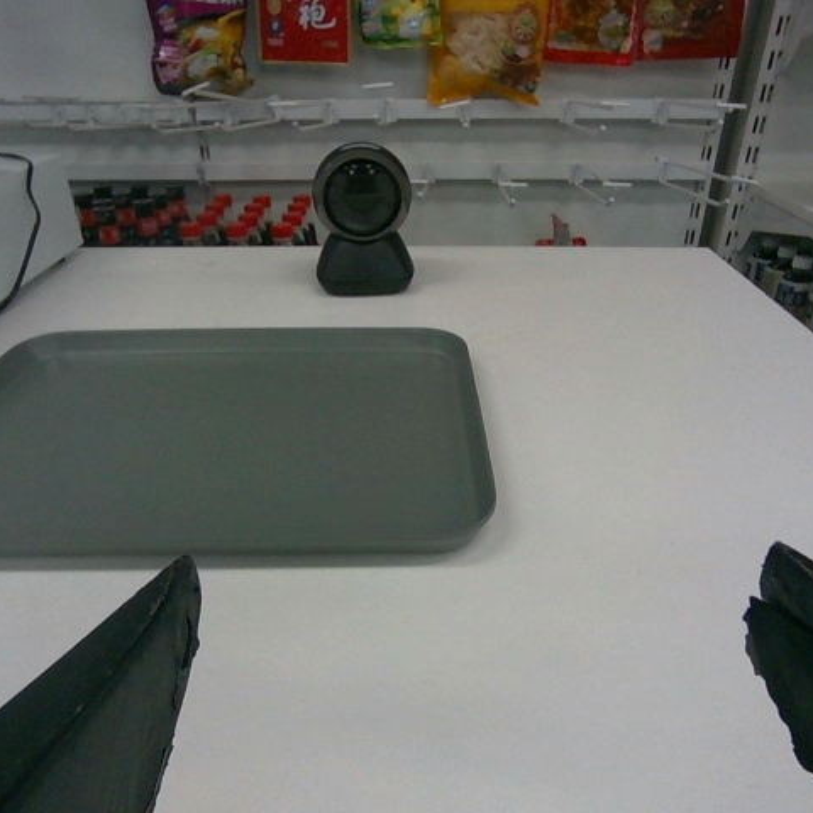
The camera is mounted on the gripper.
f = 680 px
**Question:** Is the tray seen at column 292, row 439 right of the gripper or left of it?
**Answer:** left

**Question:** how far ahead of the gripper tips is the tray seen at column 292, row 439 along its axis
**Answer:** 28.7 cm

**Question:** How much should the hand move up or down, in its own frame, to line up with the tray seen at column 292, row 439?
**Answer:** down: 15.9 cm

